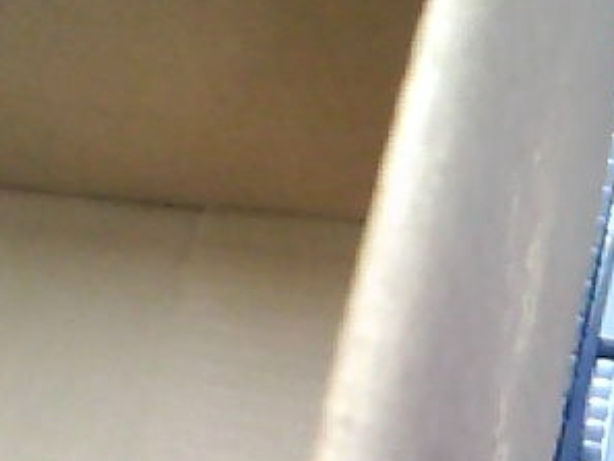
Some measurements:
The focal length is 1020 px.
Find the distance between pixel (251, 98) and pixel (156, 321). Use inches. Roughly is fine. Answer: 4
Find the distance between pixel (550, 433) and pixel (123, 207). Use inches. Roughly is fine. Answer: 8
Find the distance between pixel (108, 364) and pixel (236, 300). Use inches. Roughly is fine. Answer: 2
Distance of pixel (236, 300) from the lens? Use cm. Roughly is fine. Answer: 35
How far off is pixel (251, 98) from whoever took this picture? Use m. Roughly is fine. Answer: 0.29
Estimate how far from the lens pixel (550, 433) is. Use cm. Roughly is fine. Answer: 23
